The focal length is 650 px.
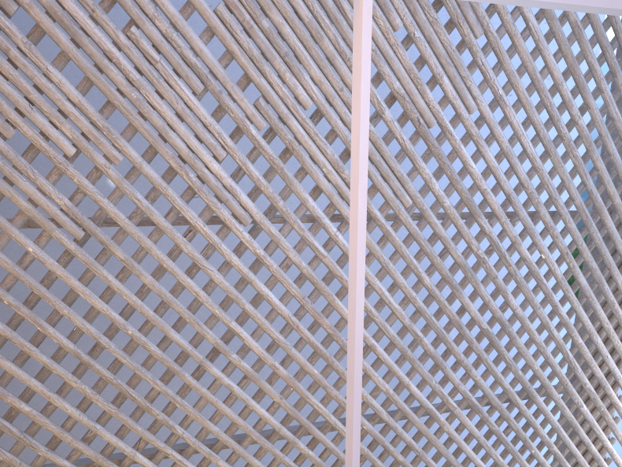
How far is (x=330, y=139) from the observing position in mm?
2442

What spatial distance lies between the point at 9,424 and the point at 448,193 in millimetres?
1764

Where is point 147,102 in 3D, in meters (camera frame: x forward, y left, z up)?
(2.18, 0.48, 0.35)

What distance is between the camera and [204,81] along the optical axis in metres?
2.19

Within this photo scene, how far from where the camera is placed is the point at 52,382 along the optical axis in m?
3.20

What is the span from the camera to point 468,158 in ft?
8.61

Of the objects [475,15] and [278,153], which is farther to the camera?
[278,153]

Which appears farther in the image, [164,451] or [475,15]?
[475,15]

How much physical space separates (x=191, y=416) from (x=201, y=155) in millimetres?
815

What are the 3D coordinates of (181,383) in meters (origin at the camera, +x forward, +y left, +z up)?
(3.42, 0.69, -0.76)

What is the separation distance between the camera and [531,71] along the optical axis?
2.74 meters

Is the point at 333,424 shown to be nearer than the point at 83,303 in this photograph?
Yes

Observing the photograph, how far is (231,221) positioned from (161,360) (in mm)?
492

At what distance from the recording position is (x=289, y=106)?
7.60ft

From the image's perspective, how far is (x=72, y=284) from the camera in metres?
2.01

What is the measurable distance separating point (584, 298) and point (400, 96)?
1289mm

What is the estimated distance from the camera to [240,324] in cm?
231

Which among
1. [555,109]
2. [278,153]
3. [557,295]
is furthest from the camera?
[557,295]

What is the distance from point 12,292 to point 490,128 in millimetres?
2188

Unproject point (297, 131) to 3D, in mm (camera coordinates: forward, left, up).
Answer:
(2325, 44, 294)

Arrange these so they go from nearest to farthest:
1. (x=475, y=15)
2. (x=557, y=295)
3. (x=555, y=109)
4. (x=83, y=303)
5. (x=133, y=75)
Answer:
(x=133, y=75) < (x=475, y=15) < (x=555, y=109) < (x=83, y=303) < (x=557, y=295)

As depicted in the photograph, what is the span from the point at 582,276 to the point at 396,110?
1.35 meters

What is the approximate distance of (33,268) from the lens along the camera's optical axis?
10.4 feet
